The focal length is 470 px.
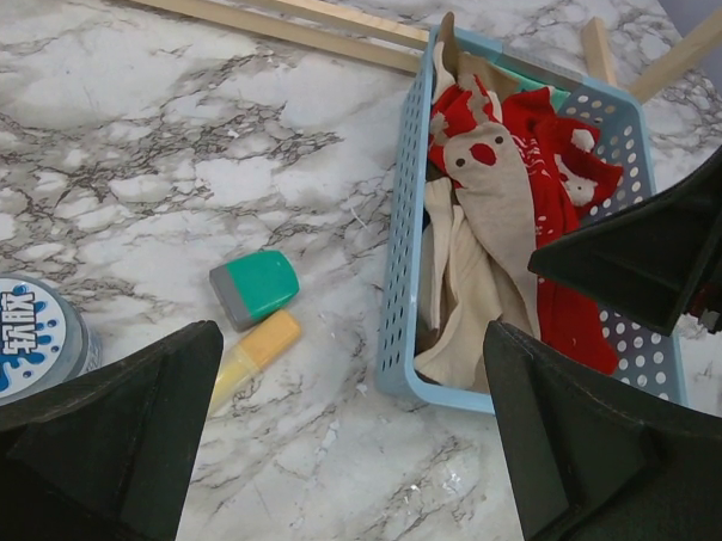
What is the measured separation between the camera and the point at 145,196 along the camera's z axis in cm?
33.8

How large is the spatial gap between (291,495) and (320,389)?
69mm

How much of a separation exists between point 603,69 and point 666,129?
11.6 centimetres

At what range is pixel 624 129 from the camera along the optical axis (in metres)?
0.419

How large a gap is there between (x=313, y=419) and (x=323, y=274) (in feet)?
0.349

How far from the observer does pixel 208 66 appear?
0.391 metres

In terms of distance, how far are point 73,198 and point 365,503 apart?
0.938 ft

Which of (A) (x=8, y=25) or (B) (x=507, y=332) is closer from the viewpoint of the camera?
(B) (x=507, y=332)

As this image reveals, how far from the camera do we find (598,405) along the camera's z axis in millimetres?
80

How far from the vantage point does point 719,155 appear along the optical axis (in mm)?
194

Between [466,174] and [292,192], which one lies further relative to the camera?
[292,192]

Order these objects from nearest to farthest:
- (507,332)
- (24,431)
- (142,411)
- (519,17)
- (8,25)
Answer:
(24,431)
(142,411)
(507,332)
(8,25)
(519,17)

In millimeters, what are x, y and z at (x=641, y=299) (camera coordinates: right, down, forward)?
(143, 15, 234)

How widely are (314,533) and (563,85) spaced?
402mm

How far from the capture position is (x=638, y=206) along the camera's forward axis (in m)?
0.227

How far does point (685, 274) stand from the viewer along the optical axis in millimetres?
218

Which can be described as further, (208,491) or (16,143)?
(16,143)

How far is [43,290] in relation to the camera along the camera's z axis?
23.5 cm

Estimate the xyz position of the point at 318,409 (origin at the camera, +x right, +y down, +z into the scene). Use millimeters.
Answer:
(-29, 95, 322)

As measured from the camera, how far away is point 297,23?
0.405 meters

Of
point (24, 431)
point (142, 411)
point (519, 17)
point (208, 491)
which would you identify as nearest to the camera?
point (24, 431)

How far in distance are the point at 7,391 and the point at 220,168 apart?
20.5 cm

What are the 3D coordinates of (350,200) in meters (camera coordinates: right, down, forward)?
(-0.008, -0.058, 0.387)
